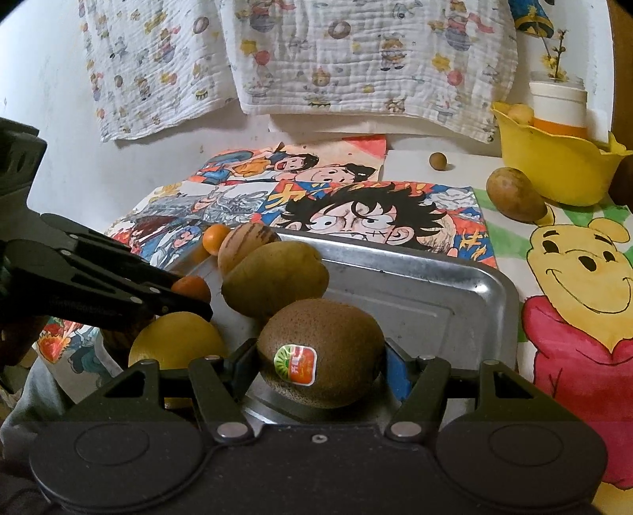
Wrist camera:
If the photo were cut vertically halfway between the brown kiwi at pixel (321, 353) and the yellow lemon at pixel (178, 341), would the brown kiwi at pixel (321, 353) be on the right or left piece?
=> Right
If a robot misplaced the yellow lemon at pixel (178, 341) onto the brown kiwi at pixel (321, 353)'s location, which direction in the image fixes it, left or right?
=> Left
